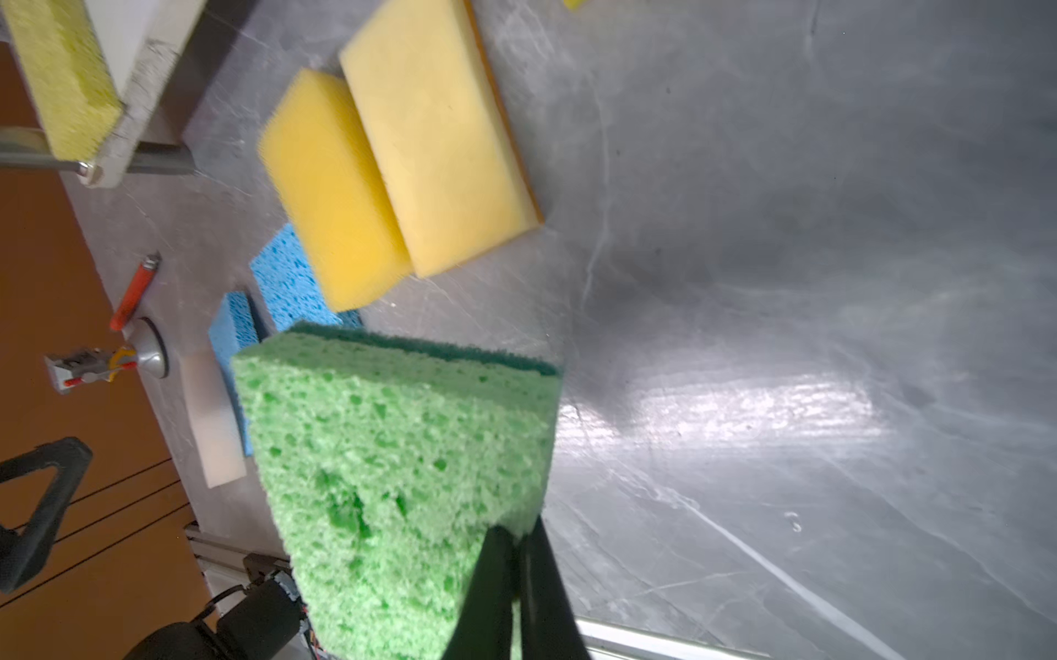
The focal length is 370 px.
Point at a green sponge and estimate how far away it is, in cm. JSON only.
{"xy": [394, 451], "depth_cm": 8.0}
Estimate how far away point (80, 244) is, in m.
0.52
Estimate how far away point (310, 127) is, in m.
0.21
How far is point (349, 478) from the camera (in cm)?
8.5
